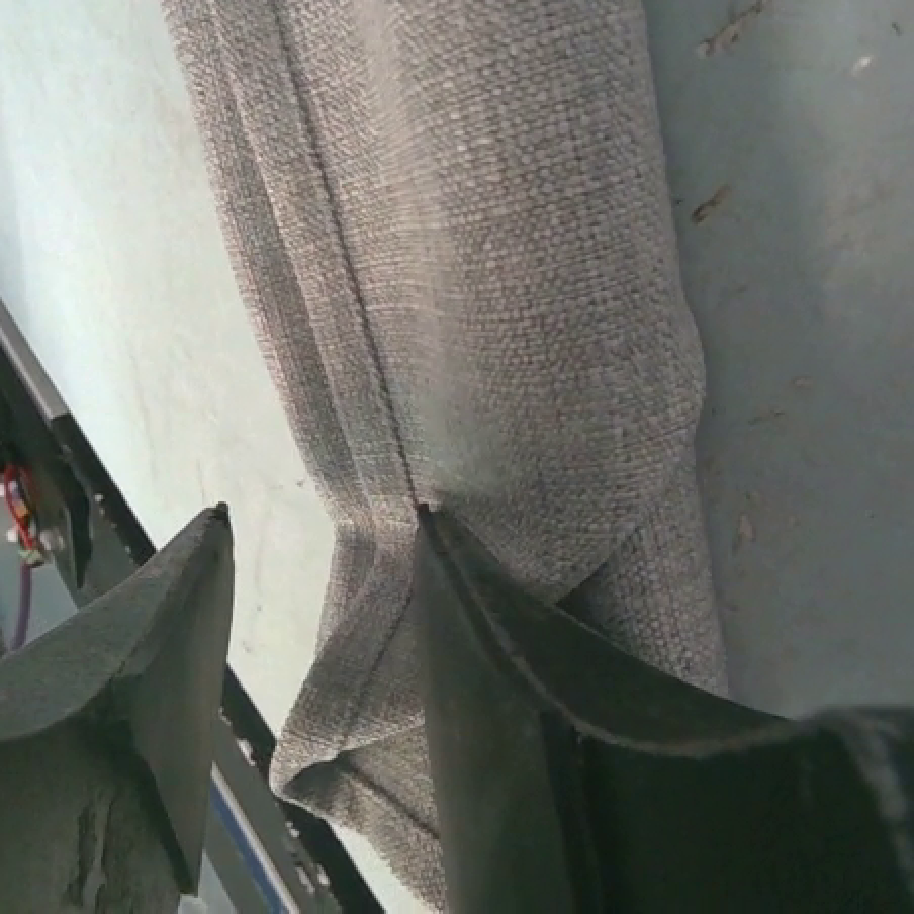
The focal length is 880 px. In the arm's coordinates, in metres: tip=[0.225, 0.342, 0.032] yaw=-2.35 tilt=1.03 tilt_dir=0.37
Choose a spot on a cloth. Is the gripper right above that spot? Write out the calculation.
Cloth: pixel (421, 73)
Where the gripper would land: (380, 504)
Error right in the picture ~ 0.015 m
Error up in the picture ~ 0.075 m
Picture right, in the arm's axes = (cos(yaw), sin(yaw)) = (cos(-2.35), sin(-2.35)) = (-0.703, -0.711)
Picture up, in the arm's axes = (-sin(yaw), cos(yaw)) = (0.711, -0.703)
Move = error right * picture right + error up * picture up = 0.015 * (-0.703, -0.711) + 0.075 * (0.711, -0.703) = (0.043, -0.063) m
Target = tip + move = (0.225, 0.342) + (0.043, -0.063) = (0.268, 0.279) m
Distance to move = sqrt(0.043**2 + (-0.063)**2) = 0.076 m
Lined up (within 0.02 m)? 0.076 >= 0.02, so no
